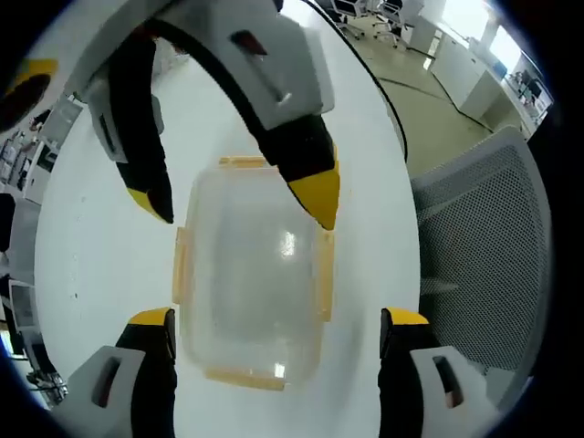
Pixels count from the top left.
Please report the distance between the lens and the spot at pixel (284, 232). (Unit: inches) Around 8.2 in
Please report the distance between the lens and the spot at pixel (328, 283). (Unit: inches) Around 7.5 in
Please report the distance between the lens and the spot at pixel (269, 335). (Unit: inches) Around 7.1 in
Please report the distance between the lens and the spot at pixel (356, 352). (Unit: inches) Around 6.6 in
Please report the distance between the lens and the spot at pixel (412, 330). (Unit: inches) Around 2.6 in
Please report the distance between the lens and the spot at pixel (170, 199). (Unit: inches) Around 4.8 in
